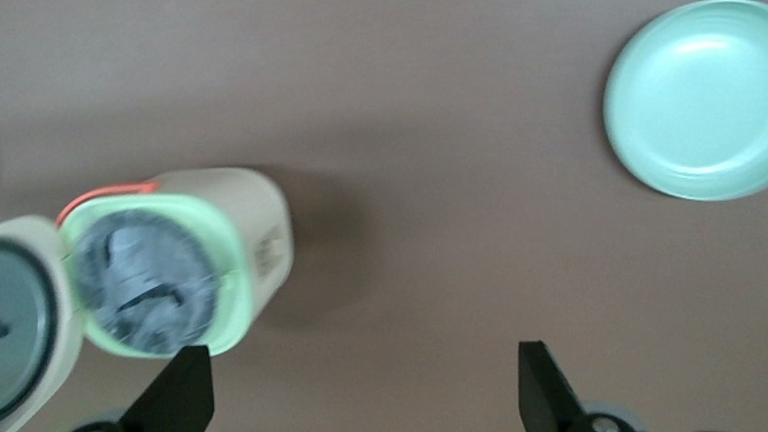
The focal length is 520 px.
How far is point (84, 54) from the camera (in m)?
0.62
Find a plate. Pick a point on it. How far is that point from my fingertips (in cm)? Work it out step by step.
Where the fingertips would meet: pixel (370, 336), depth ≈ 15.5 cm
Plate: pixel (714, 104), depth ≈ 51.9 cm
Forward = object depth - fingertip depth = 51.9 - 15.5 = 36.4 cm
Right of the fingertips ≈ 32.4 cm
Down from the fingertips ≈ -10.8 cm
Distance = √(forward² + right² + down²) = √(36.4² + 32.4² + (-10.8)²) = 49.9 cm
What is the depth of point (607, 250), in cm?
57.5
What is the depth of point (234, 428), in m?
0.70
